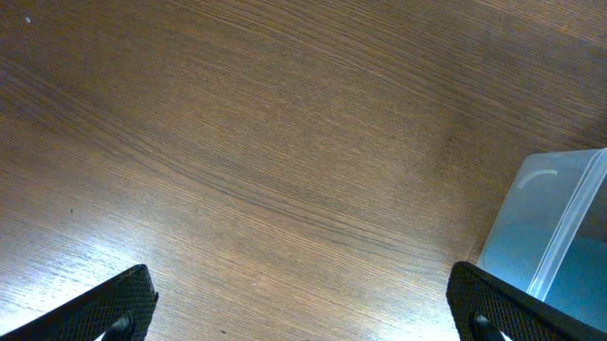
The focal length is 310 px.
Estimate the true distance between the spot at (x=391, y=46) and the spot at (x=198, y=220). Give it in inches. 10.4
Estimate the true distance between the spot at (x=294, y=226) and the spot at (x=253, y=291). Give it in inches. 3.3
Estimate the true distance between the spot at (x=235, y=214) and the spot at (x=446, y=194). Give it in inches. 8.5
